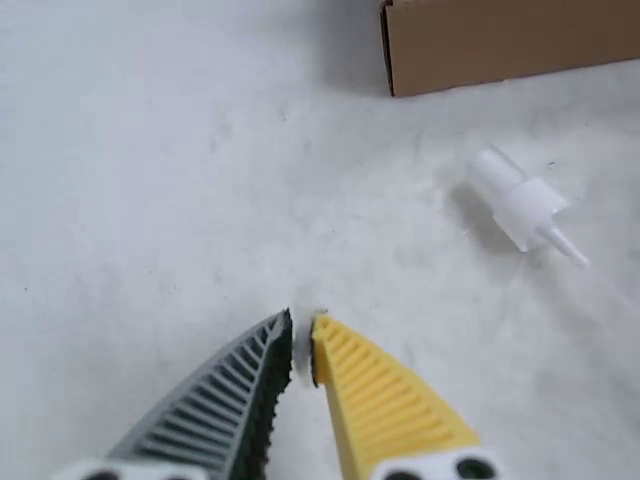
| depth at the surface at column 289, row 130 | 23.3 centimetres |
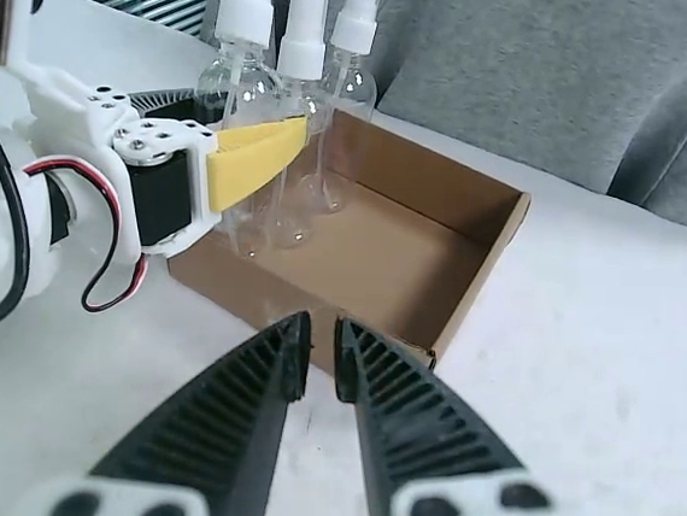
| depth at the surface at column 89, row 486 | 7.5 centimetres |
